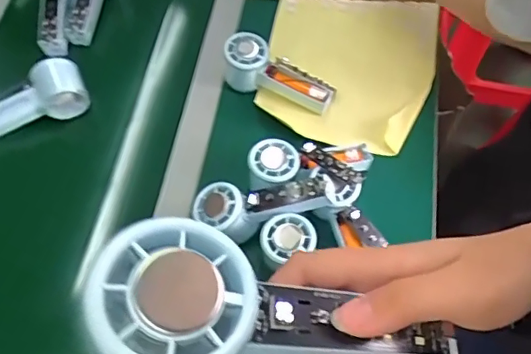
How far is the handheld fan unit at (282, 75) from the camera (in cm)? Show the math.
Edges: (225, 44), (323, 113)
Real span ≈ 15.9 cm
Span in the image = √((323 - 225)² + (113 - 44)²) = 120 px
Focal length ≈ 520 px
Depth = focal length × real span / span in the image = 520 × 15.9 / 120 = 68.9 cm
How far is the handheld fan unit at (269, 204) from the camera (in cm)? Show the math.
Edges: (192, 210), (331, 204)
Real span ≈ 15.5 cm
Span in the image = √((331 - 192)² + (210 - 204)²) = 139 px
Depth = focal length × real span / span in the image = 520 × 15.5 / 139 = 58.0 cm
